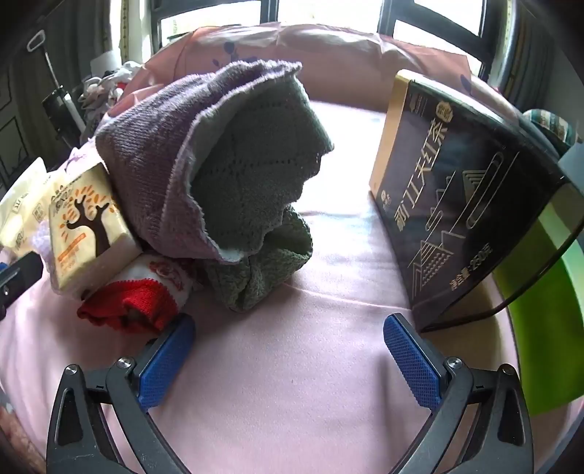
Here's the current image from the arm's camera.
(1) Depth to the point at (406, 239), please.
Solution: ~5.4 inches
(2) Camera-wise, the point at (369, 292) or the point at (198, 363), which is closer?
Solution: The point at (198, 363)
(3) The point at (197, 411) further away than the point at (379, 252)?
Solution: No
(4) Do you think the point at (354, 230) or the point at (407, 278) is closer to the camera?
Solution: The point at (407, 278)
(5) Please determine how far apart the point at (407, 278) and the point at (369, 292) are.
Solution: ~1.1 inches
